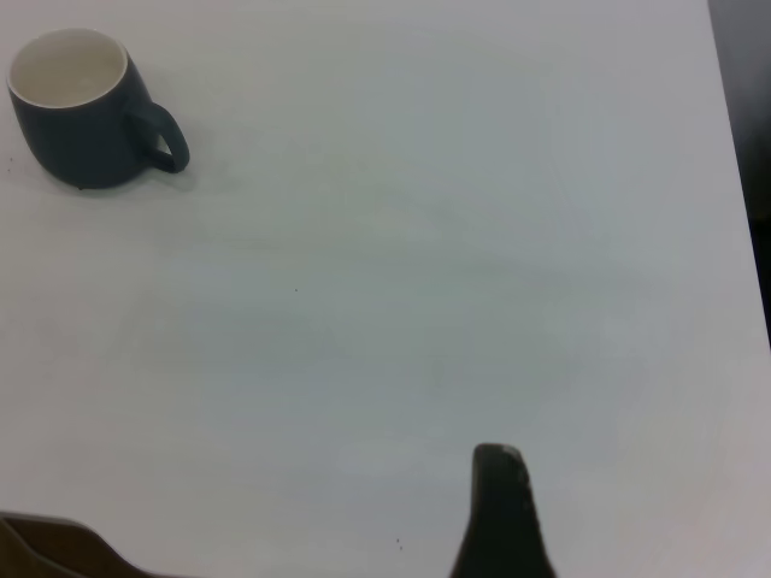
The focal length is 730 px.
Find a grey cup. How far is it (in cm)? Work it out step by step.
Position in the image: (78, 122)
Edges: (34, 155), (142, 81)
Size in pixels = sqrt((142 - 34)**2 + (155 - 81)**2) = 131 px
Actual size ~ 9.6 cm
Depth = focal length * actual size / size in pixels = 730 * 9.6 / 131 = 53.5 cm
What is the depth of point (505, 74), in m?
0.643
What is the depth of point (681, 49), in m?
0.666
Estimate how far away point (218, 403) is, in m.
0.486
